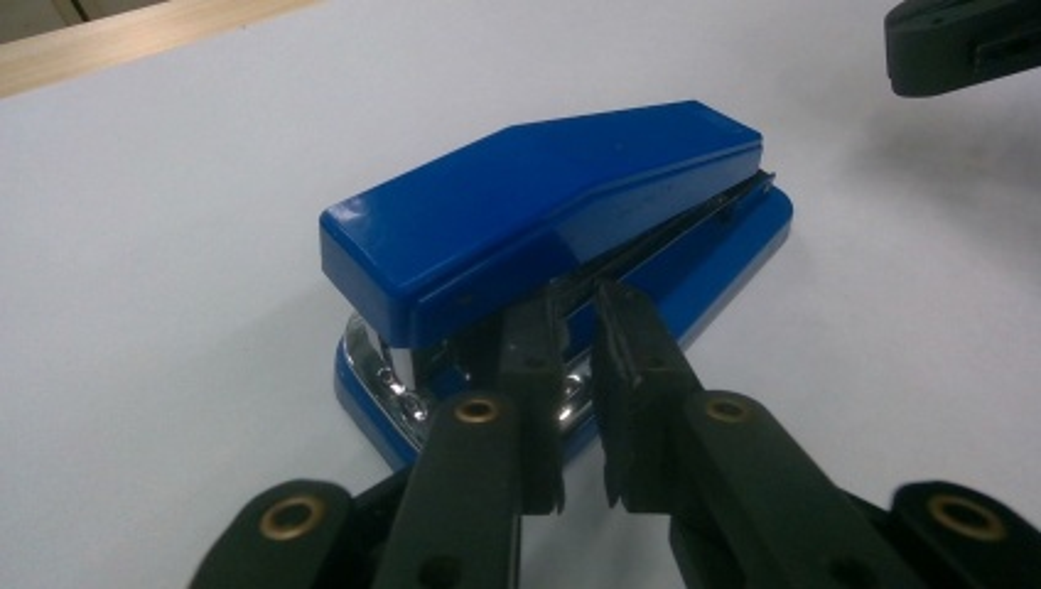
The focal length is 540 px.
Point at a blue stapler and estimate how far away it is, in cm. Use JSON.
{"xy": [627, 195], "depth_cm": 8.7}
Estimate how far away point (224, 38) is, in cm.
22.6
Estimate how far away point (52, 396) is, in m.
0.12
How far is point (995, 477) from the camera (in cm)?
11.8
